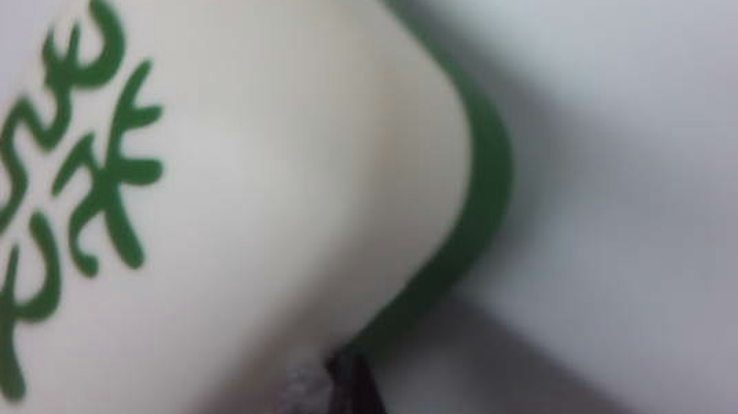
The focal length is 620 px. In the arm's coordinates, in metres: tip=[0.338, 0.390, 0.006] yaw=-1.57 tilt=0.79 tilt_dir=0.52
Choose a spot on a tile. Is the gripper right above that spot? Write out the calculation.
Tile: pixel (216, 180)
Going straight down, the gripper lands at: (472, 313)
Error right in the picture ≈ -0.012 m
Error up in the picture ≈ 0.027 m
Picture right, in the arm's axes = (cos(yaw), sin(yaw)) = (cos(-1.57), sin(-1.57)) = (0.001, -1.000)
Picture up, in the arm's axes = (-sin(yaw), cos(yaw)) = (1.000, 0.001)
Move = error right · picture right + error up · picture up = -0.012 · (0.001, -1.000) + 0.027 · (1.000, 0.001) = (0.027, 0.012) m
Goal = tip + move = (0.338, 0.390) + (0.027, 0.012) = (0.365, 0.402) m
Distance to move = √(0.027² + 0.012²) = 0.030 m
Lined up (within 0.02 m)? 0.030 ≥ 0.02, so no
